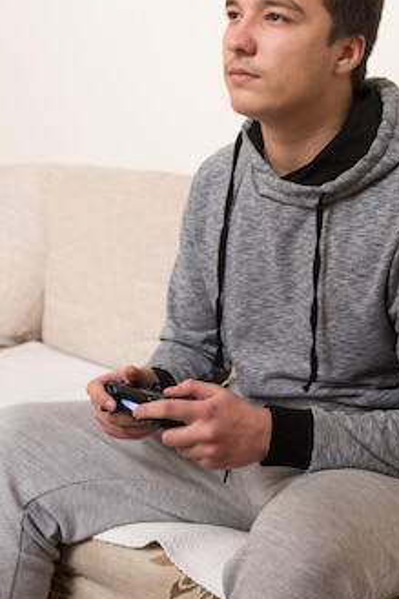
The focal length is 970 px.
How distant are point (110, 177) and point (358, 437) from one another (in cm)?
118

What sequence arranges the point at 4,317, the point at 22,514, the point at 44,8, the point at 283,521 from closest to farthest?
the point at 283,521 → the point at 22,514 → the point at 4,317 → the point at 44,8

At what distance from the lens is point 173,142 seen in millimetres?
2439

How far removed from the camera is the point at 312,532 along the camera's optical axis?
3.31ft

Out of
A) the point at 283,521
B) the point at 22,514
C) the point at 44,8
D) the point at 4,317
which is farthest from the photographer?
the point at 44,8

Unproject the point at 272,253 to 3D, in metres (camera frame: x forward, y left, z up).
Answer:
(1.35, -0.10, 0.06)

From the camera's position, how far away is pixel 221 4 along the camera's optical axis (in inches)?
89.7

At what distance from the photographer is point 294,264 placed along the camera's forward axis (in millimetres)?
1330

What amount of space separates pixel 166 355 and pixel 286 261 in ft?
0.91

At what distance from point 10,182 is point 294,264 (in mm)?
1215

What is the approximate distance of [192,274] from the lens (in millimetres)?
1505

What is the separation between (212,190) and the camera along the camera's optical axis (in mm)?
1484

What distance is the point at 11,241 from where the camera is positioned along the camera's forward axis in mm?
2298

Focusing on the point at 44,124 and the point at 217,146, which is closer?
the point at 217,146

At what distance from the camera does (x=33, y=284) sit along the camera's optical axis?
89.1 inches

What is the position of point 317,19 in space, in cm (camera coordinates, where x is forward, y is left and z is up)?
(128, -16, 38)

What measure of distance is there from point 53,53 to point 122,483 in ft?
5.83

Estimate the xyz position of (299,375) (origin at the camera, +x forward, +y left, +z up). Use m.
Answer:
(1.33, -0.14, -0.11)

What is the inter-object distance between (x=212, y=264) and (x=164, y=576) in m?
0.47

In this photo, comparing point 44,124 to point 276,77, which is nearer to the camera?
point 276,77

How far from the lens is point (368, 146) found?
1278 mm

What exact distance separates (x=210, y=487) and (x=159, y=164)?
1320mm

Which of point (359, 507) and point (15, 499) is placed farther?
point (15, 499)
